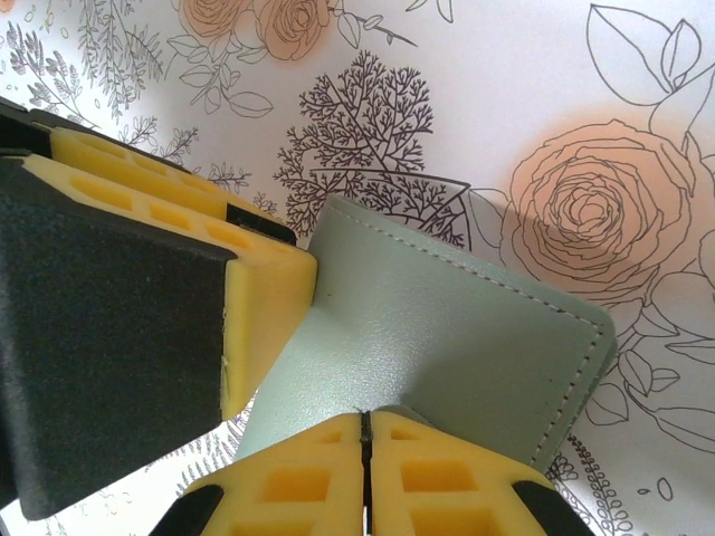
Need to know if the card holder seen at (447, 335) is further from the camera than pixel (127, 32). no
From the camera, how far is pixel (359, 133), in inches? 4.9 inches
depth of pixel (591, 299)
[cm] 9.5 centimetres
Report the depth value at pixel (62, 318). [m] 0.062 metres
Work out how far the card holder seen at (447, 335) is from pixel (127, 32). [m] 0.184 metres
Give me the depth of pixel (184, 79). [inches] 6.4 inches
